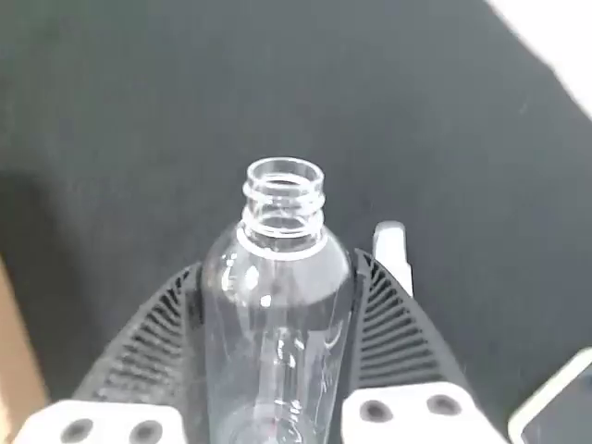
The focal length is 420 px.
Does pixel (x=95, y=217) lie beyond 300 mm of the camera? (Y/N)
N
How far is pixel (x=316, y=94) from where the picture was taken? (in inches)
11.2
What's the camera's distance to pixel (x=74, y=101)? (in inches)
10.3
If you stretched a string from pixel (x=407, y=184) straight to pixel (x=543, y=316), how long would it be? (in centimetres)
11.1
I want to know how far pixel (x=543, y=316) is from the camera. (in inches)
9.8
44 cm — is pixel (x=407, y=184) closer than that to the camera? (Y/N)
Y
